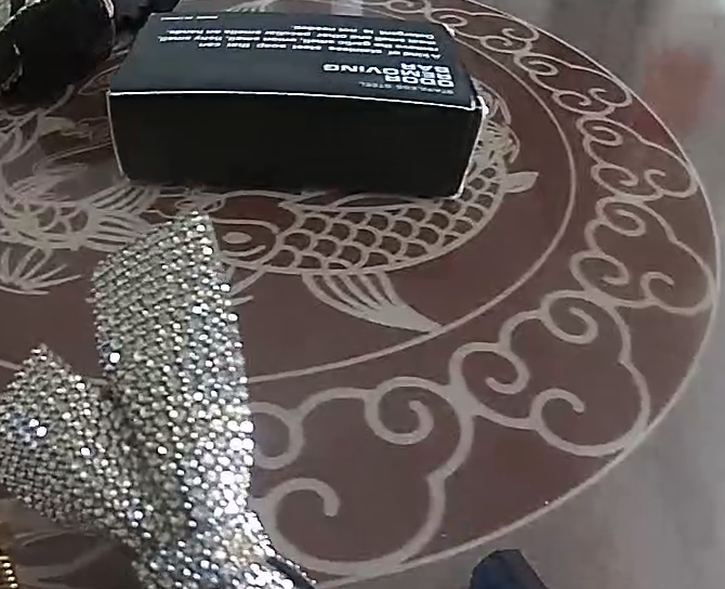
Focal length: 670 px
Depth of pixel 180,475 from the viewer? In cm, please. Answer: Approx. 7.9 cm.
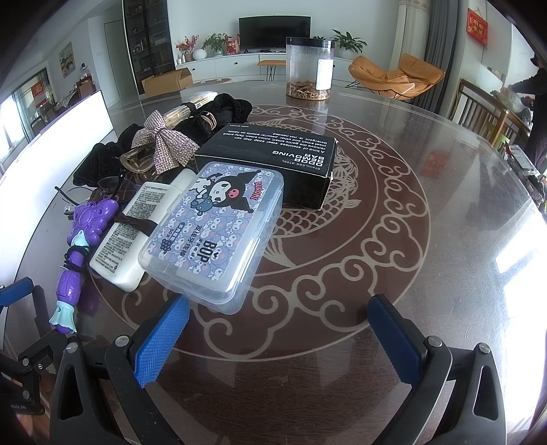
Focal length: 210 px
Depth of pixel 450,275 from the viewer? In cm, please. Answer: Approx. 12.6 cm.
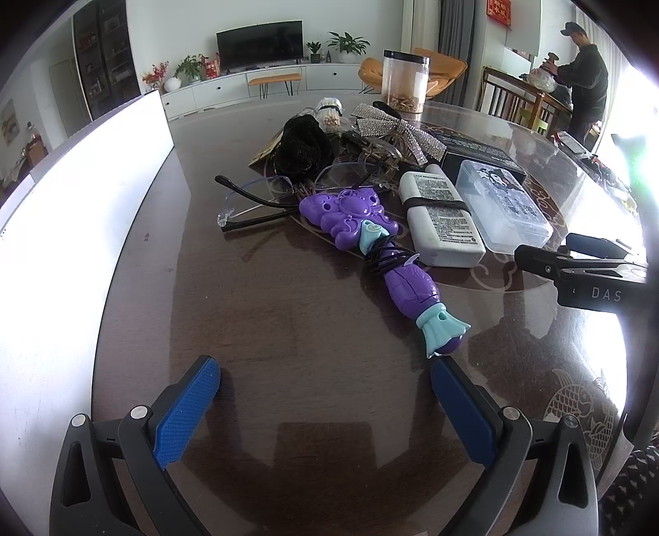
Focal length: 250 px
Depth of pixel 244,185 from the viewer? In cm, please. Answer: Approx. 20.6 cm.
